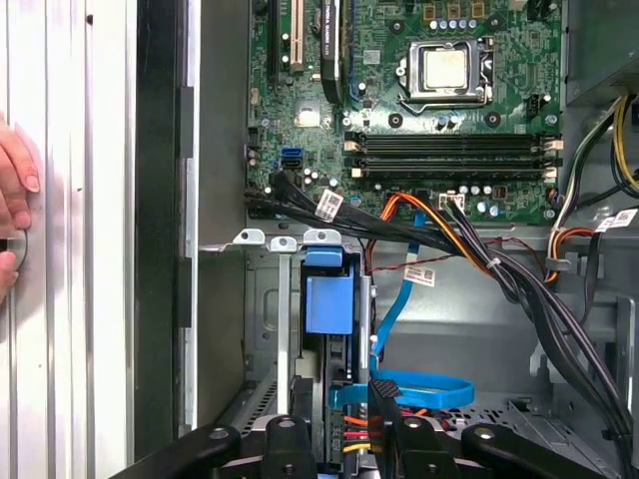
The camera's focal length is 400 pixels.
Find the depth of pixel column 157, row 199. (in centimetres) Answer: 17.3 cm
Find the depth of pixel column 490, row 73. (in centimetres) Answer: 30.6 cm
Find the depth of pixel column 577, row 334. (in centimetres) Answer: 22.2 cm
Find the depth of pixel column 395, row 82. (in centimetres) Answer: 31.5 cm
